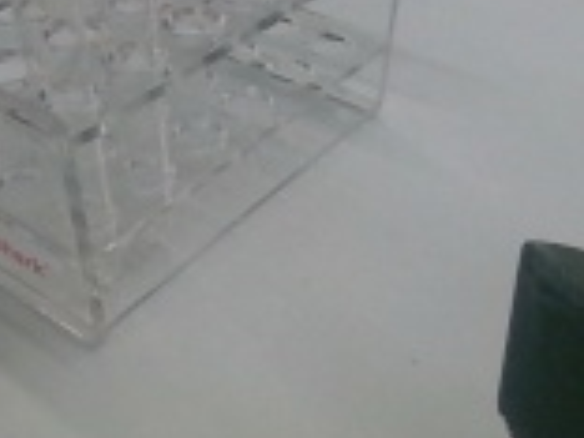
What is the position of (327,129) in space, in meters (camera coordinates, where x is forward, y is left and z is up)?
(0.312, -0.012, 0.033)

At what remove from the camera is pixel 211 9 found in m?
0.241

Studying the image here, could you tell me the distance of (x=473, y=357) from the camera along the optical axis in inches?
9.12

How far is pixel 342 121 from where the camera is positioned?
316mm

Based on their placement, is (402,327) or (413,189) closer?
(402,327)

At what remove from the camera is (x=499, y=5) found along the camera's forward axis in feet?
1.303

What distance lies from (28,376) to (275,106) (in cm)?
12.1

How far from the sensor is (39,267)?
224mm

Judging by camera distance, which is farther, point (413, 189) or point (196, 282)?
point (413, 189)

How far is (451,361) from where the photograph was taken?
23.0cm

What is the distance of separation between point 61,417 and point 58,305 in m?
0.035

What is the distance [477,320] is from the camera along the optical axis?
9.56 inches

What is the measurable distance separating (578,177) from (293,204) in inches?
3.90

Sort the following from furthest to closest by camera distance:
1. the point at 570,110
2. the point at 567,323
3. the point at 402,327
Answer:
1. the point at 570,110
2. the point at 402,327
3. the point at 567,323

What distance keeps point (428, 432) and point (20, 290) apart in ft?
0.410

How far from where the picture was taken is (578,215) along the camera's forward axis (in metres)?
0.282

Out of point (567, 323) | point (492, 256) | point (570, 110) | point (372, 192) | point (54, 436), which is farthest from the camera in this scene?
point (570, 110)

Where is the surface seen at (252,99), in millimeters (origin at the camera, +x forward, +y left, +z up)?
(279, 14, 40)

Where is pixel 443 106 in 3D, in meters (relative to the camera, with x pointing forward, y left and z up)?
(0.330, -0.057, 0.042)

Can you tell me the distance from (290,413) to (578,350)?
134mm

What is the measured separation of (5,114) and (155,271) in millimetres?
75

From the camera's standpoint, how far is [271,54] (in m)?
0.298

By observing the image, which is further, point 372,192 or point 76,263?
point 372,192
